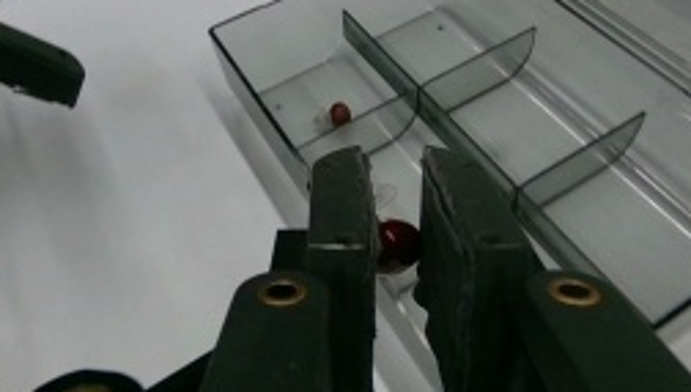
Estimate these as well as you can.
Operator: Does this frame include the small dark red bead?
Robot: yes
